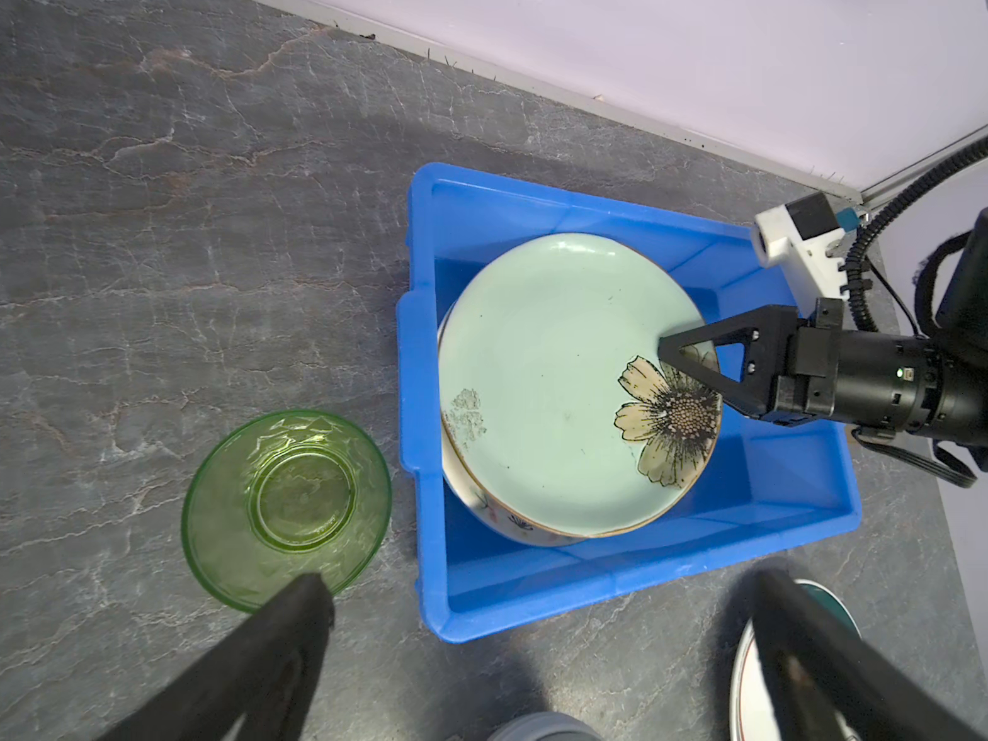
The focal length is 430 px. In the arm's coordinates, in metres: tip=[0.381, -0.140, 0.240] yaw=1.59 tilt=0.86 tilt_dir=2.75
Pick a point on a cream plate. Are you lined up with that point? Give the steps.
Cream plate: pixel (581, 430)
Going straight down, the gripper lands at: (412, 548)
Offset right in the image ≈ 0.121 m
Offset up in the image ≈ 0.065 m
Image right, in the arm's axes = (cos(yaw), sin(yaw)) = (cos(1.59), sin(1.59)) = (-0.019, 1.000)
Image up, in the arm's axes = (-sin(yaw), cos(yaw)) = (-1.000, -0.019)
Move = offset right * image right + offset up * image up = 0.121 * (-0.019, 1.000) + 0.065 * (-1.000, -0.019) = (-0.067, 0.120) m
New position = tip + move = (0.381, -0.140) + (-0.067, 0.120) = (0.314, -0.020) m
Distance to move = sqrt((-0.067)^2 + 0.120^2) = 0.137 m
Lined up (within 0.02 m)? 0.137 >= 0.02, so no
